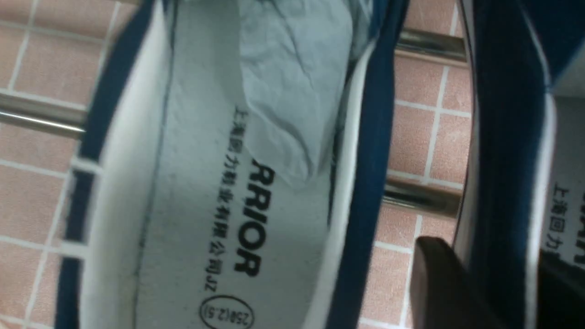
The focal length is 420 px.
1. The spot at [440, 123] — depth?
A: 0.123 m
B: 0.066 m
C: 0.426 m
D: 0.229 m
D: 0.229 m
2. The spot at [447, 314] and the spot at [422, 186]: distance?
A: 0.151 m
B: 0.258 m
A: 0.151 m
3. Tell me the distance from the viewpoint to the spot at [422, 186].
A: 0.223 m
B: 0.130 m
A: 0.223 m
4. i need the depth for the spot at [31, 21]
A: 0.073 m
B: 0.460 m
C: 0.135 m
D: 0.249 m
D: 0.249 m
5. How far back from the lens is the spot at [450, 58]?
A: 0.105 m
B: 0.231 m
B: 0.231 m
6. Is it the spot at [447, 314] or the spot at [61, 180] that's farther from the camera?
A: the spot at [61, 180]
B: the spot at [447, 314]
A: the spot at [61, 180]
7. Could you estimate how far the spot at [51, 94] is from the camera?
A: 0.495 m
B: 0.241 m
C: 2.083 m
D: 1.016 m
B: 0.241 m
